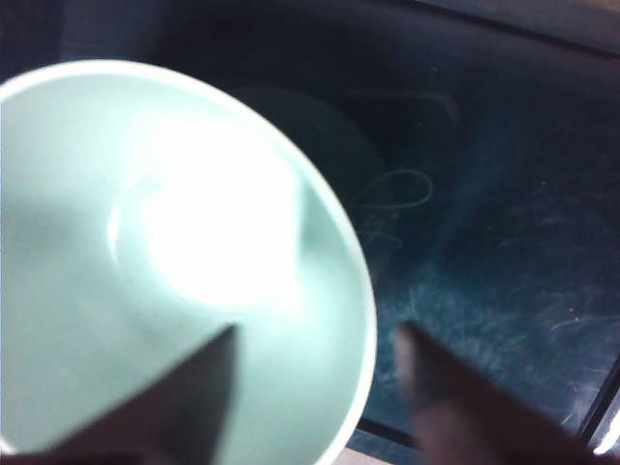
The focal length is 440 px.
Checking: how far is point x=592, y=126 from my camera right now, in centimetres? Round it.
The camera is 13 cm from point x=592, y=126.
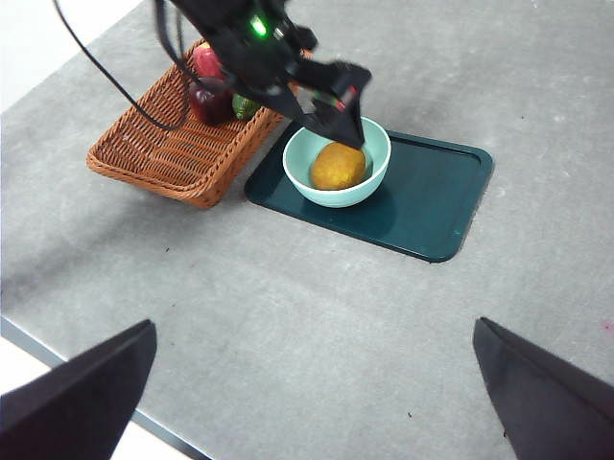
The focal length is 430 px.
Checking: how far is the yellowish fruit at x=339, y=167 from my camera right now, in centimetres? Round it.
The camera is 47 cm from the yellowish fruit at x=339, y=167.
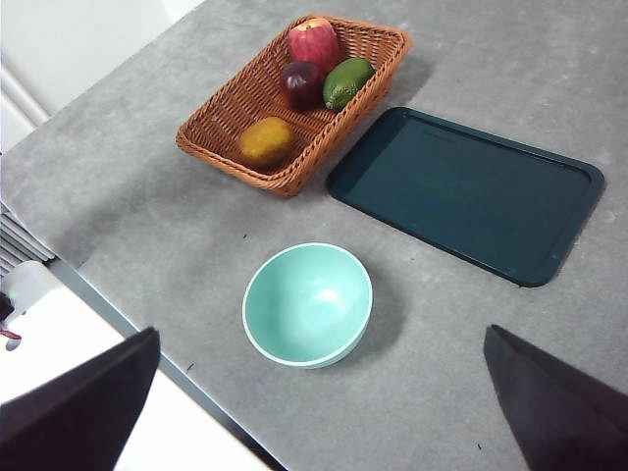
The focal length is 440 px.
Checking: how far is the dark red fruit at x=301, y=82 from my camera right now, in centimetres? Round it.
The camera is 56 cm from the dark red fruit at x=301, y=82.
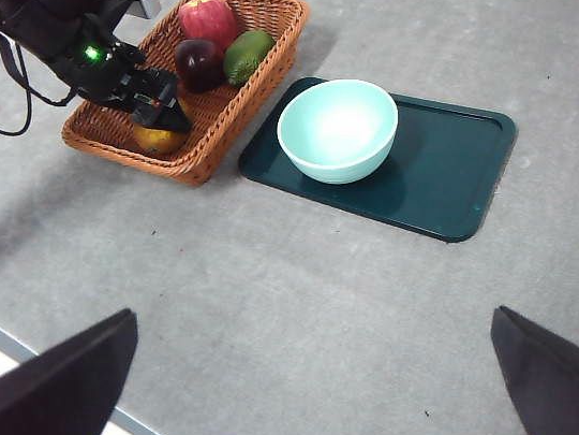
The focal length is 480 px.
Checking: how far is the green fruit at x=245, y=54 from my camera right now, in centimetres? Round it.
The camera is 56 cm from the green fruit at x=245, y=54.
